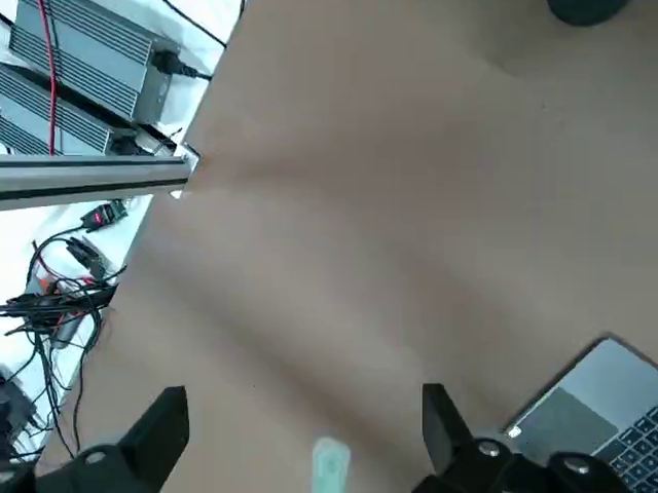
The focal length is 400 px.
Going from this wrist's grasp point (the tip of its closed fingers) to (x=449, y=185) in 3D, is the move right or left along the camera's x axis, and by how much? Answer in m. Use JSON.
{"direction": "right", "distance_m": 0.156}

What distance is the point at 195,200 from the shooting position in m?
0.611

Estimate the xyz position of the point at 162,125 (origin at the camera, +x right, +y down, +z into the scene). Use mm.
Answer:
(-255, -187, 605)

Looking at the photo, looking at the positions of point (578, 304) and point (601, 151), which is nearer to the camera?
point (601, 151)

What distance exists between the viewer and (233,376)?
65.8cm

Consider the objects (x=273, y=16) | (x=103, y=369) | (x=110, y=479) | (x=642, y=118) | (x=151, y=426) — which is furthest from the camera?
(x=103, y=369)

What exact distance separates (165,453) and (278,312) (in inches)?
19.13

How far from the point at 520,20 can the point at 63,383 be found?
0.987 meters

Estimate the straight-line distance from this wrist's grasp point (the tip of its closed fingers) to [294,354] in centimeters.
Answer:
47.1

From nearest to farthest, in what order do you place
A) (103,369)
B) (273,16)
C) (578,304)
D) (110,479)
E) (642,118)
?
(110,479) → (642,118) → (578,304) → (273,16) → (103,369)

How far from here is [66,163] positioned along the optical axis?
41.3 centimetres

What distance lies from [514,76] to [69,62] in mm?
598

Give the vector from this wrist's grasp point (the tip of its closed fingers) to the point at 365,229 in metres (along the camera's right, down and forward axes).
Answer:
(0.056, -0.080, 0.380)

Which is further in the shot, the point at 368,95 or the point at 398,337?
the point at 398,337

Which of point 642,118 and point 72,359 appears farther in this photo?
point 72,359

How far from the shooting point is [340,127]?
1.700 ft

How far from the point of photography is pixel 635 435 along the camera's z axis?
47.5 cm

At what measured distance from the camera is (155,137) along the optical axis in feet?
2.006

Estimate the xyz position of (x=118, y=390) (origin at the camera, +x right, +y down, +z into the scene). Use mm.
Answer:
(-404, 272, 754)

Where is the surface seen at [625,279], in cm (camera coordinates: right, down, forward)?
(33.7, 3.6, 45.1)

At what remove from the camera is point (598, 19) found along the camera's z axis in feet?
1.334

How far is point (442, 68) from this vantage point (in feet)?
1.527

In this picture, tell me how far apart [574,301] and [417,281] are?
18.5 centimetres

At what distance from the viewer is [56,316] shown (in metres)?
0.729

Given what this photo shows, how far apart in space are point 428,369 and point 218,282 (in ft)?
1.120

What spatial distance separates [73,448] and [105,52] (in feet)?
2.580

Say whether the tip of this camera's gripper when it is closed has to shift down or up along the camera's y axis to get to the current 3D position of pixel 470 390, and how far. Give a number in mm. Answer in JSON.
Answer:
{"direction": "down", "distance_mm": 138}
